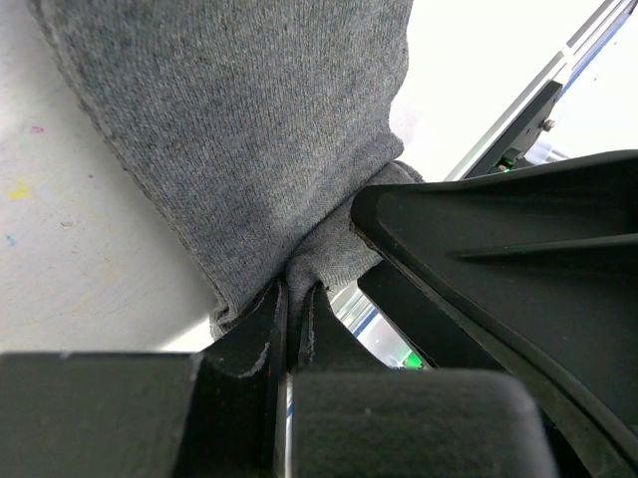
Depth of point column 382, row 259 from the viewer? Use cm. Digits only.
15.0
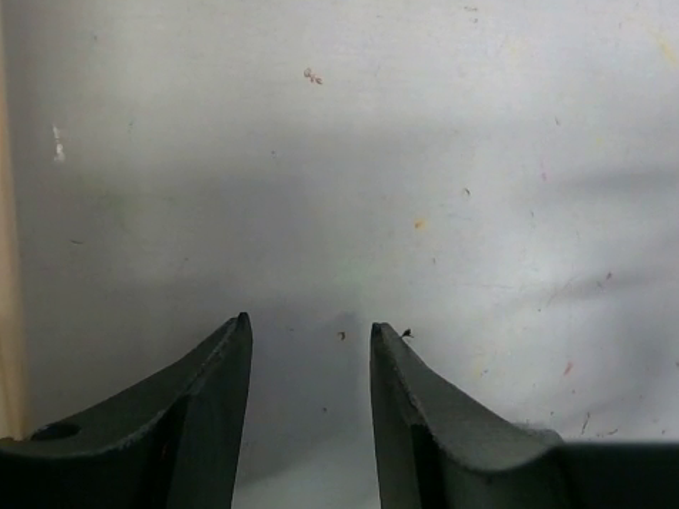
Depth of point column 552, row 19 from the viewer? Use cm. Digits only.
19.8
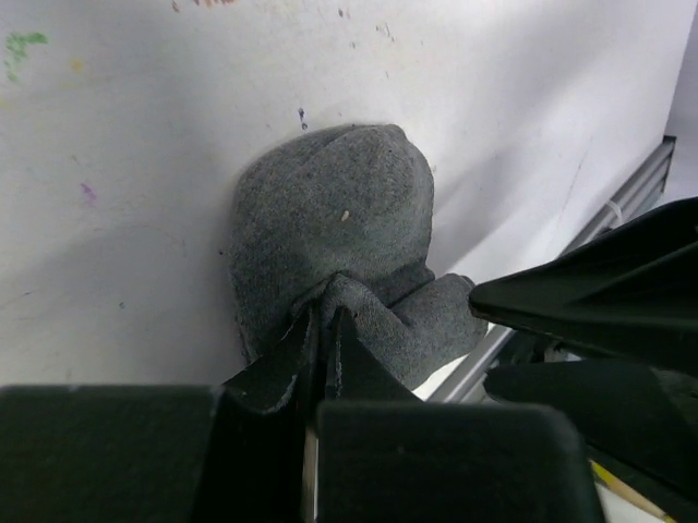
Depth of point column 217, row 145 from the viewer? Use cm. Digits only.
11.4
